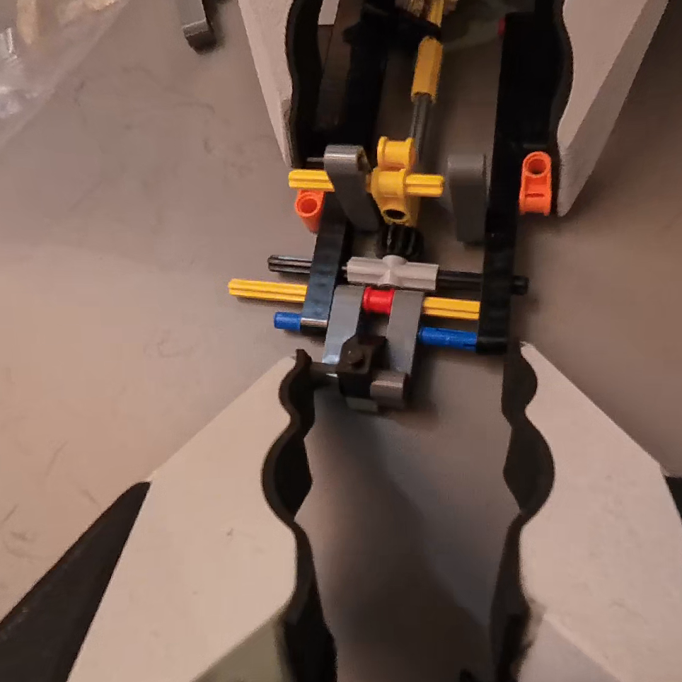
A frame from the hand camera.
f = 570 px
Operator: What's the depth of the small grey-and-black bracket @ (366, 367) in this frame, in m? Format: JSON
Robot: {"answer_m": 0.135}
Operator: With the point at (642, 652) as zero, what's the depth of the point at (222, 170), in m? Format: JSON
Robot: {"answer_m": 0.126}
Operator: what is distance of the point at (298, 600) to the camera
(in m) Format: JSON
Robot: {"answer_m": 0.069}
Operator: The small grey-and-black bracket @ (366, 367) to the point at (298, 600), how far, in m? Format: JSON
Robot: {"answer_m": 0.072}
